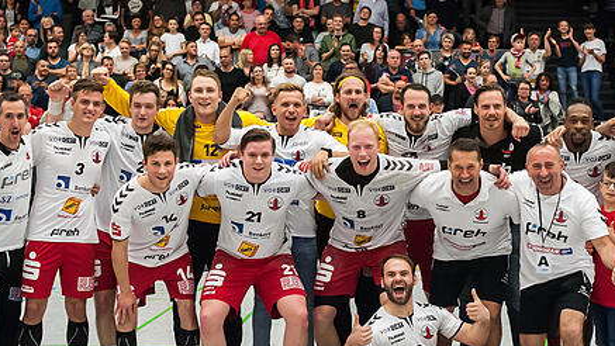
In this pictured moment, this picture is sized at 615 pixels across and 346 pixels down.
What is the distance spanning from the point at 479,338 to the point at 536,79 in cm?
1174

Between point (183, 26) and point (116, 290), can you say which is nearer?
point (116, 290)

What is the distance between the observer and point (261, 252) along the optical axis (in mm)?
7378

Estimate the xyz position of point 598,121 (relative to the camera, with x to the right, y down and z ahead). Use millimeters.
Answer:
(5593, -992, 17535)

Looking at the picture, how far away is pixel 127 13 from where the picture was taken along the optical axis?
838 inches

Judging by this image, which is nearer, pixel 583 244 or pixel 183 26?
pixel 583 244

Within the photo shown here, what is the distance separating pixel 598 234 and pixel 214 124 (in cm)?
332

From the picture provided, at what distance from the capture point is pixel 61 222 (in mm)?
7261

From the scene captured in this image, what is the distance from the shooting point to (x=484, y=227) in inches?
279

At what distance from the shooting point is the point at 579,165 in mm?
7851

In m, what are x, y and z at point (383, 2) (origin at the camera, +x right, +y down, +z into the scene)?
(1.61, -3.60, 19.65)

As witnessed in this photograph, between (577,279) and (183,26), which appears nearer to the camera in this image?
(577,279)

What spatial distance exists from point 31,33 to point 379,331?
1440 centimetres

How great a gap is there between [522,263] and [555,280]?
28cm

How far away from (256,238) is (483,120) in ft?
6.78

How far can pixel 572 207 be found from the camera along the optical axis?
6.80m

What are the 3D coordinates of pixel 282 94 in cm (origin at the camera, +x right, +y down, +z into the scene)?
(-20, -64, 776)

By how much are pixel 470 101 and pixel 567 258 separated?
32.8ft

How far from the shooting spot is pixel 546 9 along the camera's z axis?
22.9m

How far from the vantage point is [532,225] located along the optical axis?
695 cm

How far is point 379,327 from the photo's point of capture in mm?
6562
